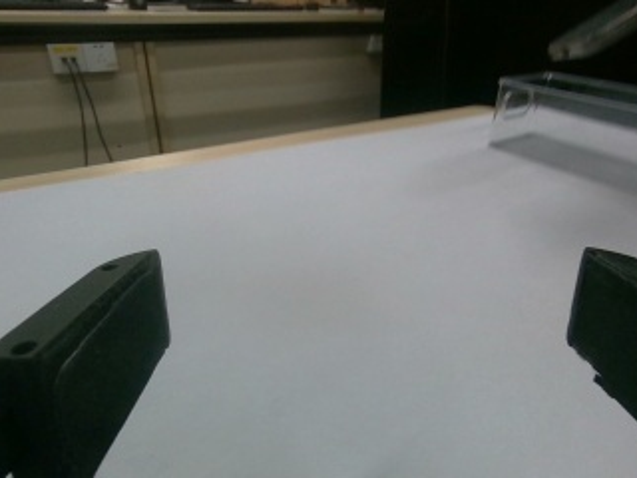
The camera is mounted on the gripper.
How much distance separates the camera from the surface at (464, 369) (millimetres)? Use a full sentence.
The estimated depth of the surface at (464, 369) from the camera is 204 millimetres.
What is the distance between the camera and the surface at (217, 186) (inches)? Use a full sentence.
The range from the camera to the surface at (217, 186) is 15.0 inches.
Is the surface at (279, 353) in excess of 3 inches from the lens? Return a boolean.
True
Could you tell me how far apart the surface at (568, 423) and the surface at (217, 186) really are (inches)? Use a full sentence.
As the crow flies, the surface at (568, 423) to the surface at (217, 186) is 12.0 inches.
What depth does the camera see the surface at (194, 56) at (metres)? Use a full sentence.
The camera is separated from the surface at (194, 56) by 1.424 metres.
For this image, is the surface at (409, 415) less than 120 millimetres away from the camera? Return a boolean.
False
